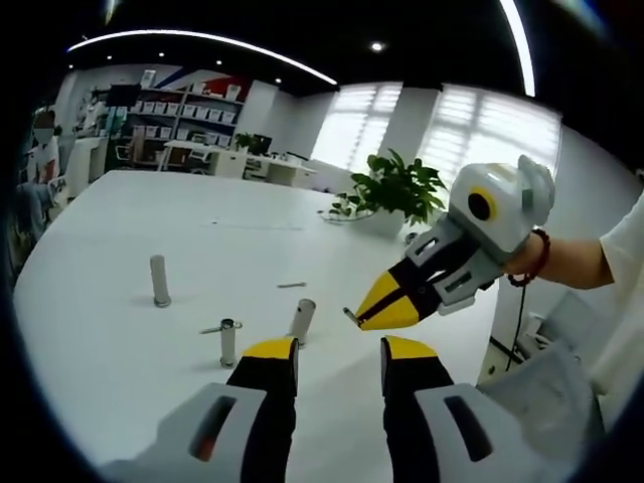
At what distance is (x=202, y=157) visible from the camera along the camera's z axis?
11.414 feet

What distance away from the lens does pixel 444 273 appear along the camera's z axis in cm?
16.3

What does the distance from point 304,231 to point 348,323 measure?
351 mm

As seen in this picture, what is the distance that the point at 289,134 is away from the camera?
4.986m

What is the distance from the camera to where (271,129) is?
4.770 m

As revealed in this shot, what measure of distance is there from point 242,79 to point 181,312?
574.0cm

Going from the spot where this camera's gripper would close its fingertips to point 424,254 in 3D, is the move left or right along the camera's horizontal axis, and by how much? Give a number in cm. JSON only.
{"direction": "right", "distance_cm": 7.3}

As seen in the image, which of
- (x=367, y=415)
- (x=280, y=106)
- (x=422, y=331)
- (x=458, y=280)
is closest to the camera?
(x=458, y=280)

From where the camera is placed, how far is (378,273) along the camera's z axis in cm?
52.0

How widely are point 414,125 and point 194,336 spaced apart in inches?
123.59

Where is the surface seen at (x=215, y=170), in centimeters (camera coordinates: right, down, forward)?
(-164.9, -102.3, 246.5)

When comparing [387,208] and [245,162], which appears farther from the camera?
[245,162]

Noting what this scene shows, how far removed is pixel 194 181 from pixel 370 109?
3.437m

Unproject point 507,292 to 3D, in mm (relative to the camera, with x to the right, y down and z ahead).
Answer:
(1792, 494, 1650)

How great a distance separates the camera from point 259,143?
3143 mm

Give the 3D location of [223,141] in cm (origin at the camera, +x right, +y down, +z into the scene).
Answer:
(-264.1, -244.4, 409.2)

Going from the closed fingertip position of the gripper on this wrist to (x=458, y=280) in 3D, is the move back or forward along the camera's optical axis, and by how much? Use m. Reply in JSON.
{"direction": "forward", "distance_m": 0.034}

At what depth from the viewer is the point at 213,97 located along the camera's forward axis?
11.144 ft

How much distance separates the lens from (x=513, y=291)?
5.248ft

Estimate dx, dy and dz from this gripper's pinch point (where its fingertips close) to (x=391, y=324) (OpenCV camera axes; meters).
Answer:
(0.040, 0.003, 0.037)

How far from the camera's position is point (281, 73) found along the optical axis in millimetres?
3941

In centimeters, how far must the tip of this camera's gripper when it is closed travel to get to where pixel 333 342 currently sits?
16.2

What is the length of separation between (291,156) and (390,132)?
1.885 m

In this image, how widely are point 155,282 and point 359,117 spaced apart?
3970mm

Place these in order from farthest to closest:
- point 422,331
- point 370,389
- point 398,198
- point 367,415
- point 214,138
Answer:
point 214,138 → point 398,198 → point 422,331 → point 370,389 → point 367,415

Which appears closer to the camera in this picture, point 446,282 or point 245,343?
point 446,282
